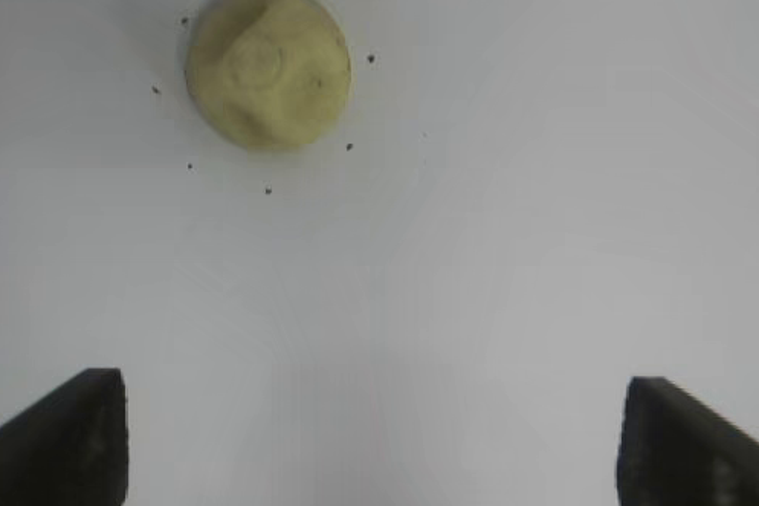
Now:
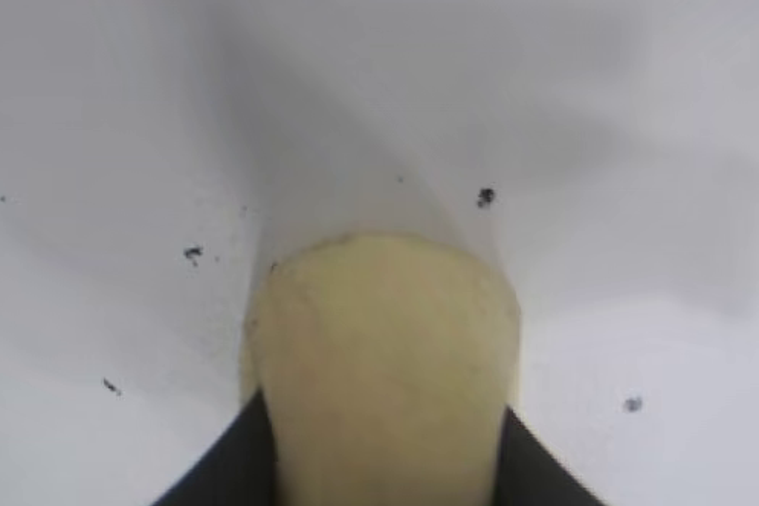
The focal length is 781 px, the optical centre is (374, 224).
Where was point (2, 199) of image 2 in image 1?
[108, 15]
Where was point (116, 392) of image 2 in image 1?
[159, 95]
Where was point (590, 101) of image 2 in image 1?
out of view
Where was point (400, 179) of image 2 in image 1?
out of view
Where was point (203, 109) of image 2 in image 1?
out of view
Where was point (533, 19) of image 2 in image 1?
out of view
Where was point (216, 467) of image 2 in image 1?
on the gripper
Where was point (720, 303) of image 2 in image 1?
[395, 13]
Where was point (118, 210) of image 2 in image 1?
[154, 12]
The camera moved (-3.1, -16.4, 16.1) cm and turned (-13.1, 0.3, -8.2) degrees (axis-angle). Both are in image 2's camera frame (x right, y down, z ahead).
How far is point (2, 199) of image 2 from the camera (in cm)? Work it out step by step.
In image 1: (108, 15)
Lens distortion: small
With the camera's turn undone = (108, 15) rotated by (13.1, -0.3, 8.2) degrees = (126, -235)
Parallax in y = -235 − 199 = -434 px
Pixels from centre = -235 − 224 = -459 px
Depth = (focal length × move down − pixels from centre × move ahead) ÷ parallax = (781 × (-16.4) − (-459) × 16.1) ÷ (-434) = (-12808.4 − (-7389.9)) ÷ (-434) = -5418.5 ÷ (-434) = 12.5 cm
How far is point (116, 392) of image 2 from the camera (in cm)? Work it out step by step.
In image 1: (159, 95)
Lens distortion: small
With the camera's turn undone = (159, 95) rotated by (13.1, -0.3, 8.2) degrees = (174, -132)
Parallax in y = -132 − 392 = -524 px
Pixels from centre = -132 − 224 = -356 px
Depth = (focal length × move down − pixels from centre × move ahead) ÷ parallax = (781 × (-16.4) − (-356) × 16.1) ÷ (-524) = (-12808.4 − (-5731.6)) ÷ (-524) = -7076.8 ÷ (-524) = 13.5 cm
